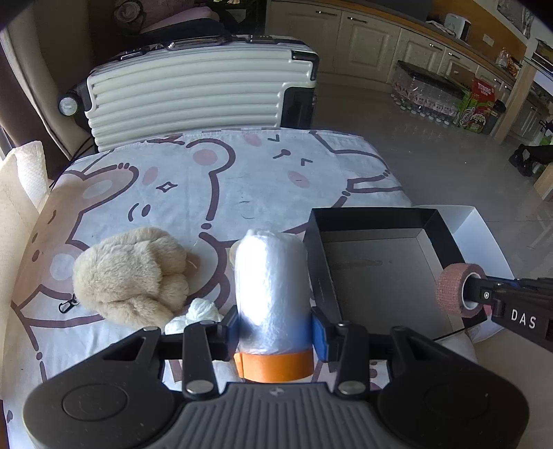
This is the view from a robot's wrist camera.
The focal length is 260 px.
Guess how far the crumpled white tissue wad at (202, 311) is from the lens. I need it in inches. 9.4
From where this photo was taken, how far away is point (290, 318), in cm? 13.0
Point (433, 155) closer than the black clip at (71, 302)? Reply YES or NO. NO
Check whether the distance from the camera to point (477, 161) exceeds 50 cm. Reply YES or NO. YES
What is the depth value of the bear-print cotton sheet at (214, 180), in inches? 16.1
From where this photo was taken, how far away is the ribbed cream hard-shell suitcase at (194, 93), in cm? 40.8
